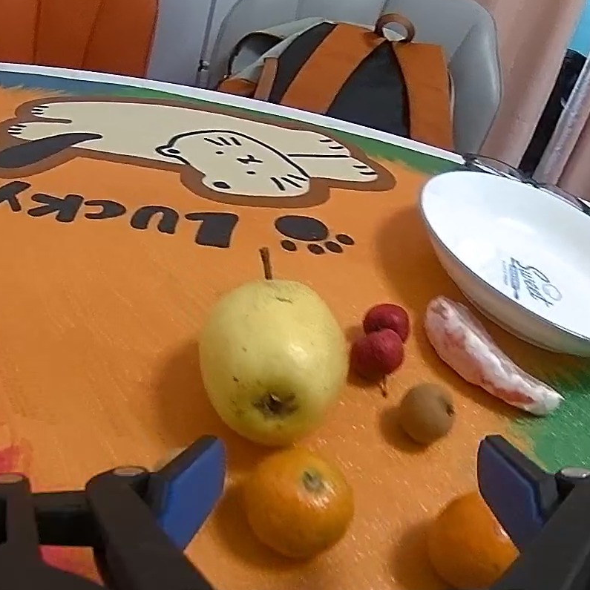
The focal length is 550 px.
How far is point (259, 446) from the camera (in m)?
0.225
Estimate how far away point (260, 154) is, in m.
0.443
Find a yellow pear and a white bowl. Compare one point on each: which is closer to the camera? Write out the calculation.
Yellow pear: at (269, 346), depth ≈ 19.7 cm
White bowl: at (533, 263), depth ≈ 41.9 cm
Depths: 19.7 < 41.9
Closer to the camera: yellow pear
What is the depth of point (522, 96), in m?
1.578
